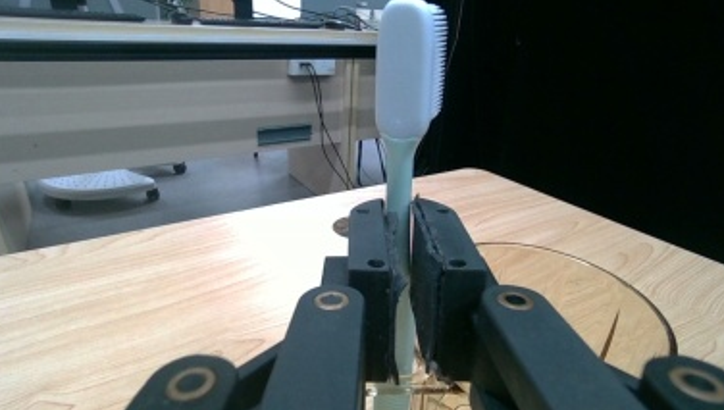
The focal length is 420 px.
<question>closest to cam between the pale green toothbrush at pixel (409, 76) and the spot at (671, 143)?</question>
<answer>The pale green toothbrush at pixel (409, 76)</answer>
